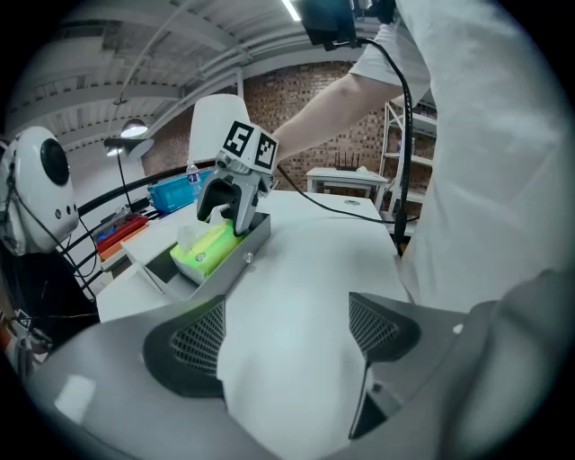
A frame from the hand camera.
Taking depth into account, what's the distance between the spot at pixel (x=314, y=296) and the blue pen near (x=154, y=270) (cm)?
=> no blue pen in view
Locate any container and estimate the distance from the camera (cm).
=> (x=243, y=252), 23 cm
